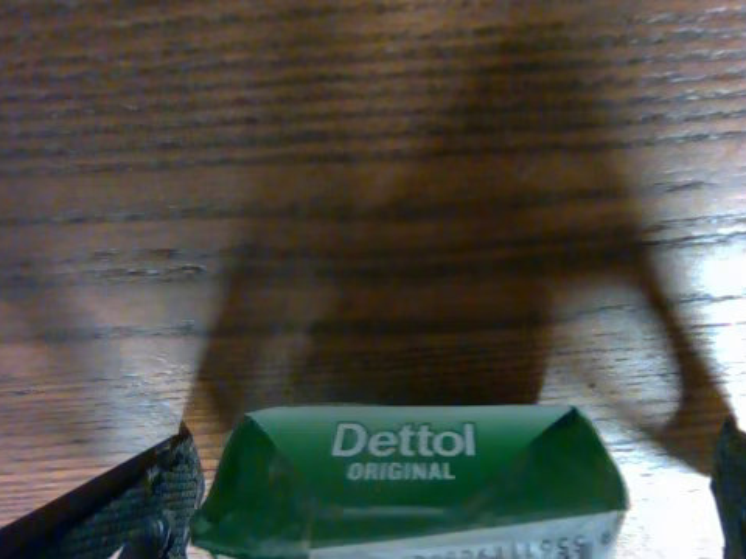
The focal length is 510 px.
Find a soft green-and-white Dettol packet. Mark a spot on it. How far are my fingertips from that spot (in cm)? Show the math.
Where the fingertips would meet: pixel (437, 463), depth ≈ 9.5 cm
Soft green-and-white Dettol packet: pixel (355, 482), depth ≈ 6.8 cm
Forward = object depth − fingertip depth = 6.8 − 9.5 = -2.7 cm
Right of the fingertips ≈ -1.1 cm
Down from the fingertips ≈ -0.7 cm
Total distance = √(forward² + right² + down²) = √((-2.7)² + (-1.1)² + (-0.7)²) = 3.0 cm
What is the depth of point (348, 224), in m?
0.08
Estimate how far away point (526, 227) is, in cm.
7.7
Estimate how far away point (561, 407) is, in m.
0.08
